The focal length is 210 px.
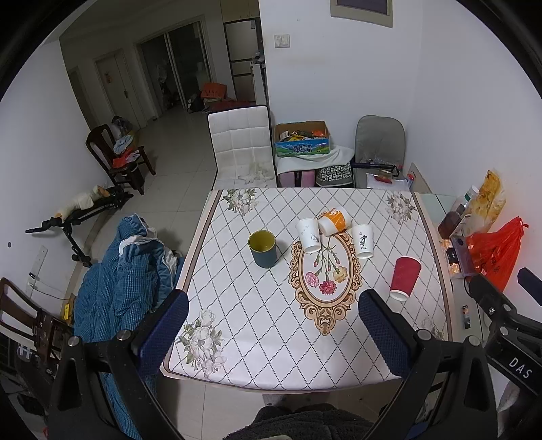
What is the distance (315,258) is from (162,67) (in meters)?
5.310

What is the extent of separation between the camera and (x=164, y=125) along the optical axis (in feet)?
11.074

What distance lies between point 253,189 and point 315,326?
56.6 cm

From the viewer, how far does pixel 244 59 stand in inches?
109.01

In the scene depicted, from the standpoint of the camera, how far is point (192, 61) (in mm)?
2902

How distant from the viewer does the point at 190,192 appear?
1.974 m

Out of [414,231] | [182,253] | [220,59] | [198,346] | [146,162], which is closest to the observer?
[198,346]

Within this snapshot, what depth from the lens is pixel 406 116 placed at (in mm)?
1070

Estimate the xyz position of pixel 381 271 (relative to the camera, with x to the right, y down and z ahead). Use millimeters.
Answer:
(335, 128, 563)

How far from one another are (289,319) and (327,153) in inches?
40.85

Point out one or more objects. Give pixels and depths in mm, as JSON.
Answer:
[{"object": "white chair", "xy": [242, 147], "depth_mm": 1316}, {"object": "patterned table", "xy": [257, 325], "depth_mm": 506}, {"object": "orange-and-white cup", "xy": [334, 220], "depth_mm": 611}, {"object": "grey chair", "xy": [379, 146], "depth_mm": 1243}, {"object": "red paper cup", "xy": [405, 278], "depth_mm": 472}, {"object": "cardboard box", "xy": [301, 139], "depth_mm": 1235}]

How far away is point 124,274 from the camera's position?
2.748 ft

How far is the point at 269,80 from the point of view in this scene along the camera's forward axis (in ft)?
3.467

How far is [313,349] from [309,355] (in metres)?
0.017

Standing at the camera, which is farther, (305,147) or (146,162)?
(146,162)

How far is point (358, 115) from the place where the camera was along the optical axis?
116.9cm

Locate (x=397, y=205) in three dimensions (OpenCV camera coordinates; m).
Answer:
(0.497, -0.096, 0.715)

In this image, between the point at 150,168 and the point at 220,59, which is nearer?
the point at 150,168
